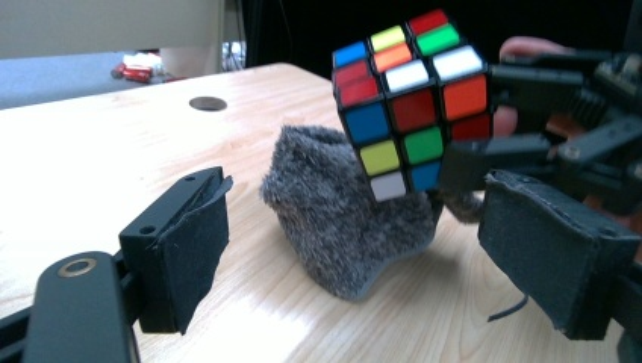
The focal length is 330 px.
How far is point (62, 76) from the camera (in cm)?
178.3
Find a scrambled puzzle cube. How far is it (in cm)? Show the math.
Position in the image: (409, 73)
Endpoints: (347, 135), (486, 76)
Size in pixels = √((486 - 347)² + (135 - 76)²) = 151 px
Physical size ≈ 5.8 cm
Depth = focal length × physical size / size in pixels = 330 × 5.8 / 151 = 12.7 cm
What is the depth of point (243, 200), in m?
0.295
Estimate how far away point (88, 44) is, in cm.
133.3
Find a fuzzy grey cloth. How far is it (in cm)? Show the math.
Position in the image: (350, 233)
Endpoints: (272, 166), (398, 257)
Size in pixels = √((398 - 272)² + (257 - 166)²) = 155 px
Physical size ≈ 10.8 cm
Depth = focal length × physical size / size in pixels = 330 × 10.8 / 155 = 23.0 cm
